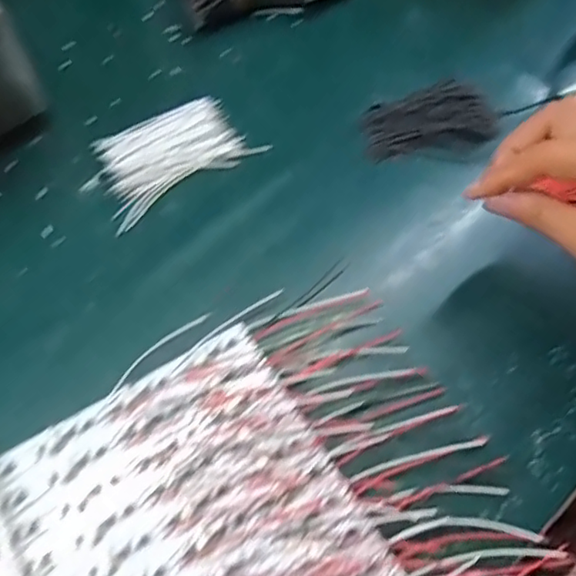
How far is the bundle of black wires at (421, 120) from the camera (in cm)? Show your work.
Opposite edges: (361, 129), (498, 113)
True size ≈ 10.2 cm
Size in pixels = sqrt((498 - 361)^2 + (129 - 113)^2) = 138 px
Focal length ≈ 610 px
Distance from the camera = focal length * true size / size in pixels = 610 * 10.2 / 138 = 45.1 cm
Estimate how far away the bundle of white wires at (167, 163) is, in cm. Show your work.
Opposite edges: (115, 233), (269, 144)
True size ≈ 12.8 cm
Size in pixels = sqrt((269 - 115)^2 + (233 - 144)^2) = 178 px
Distance from the camera = focal length * true size / size in pixels = 610 * 12.8 / 178 = 43.9 cm
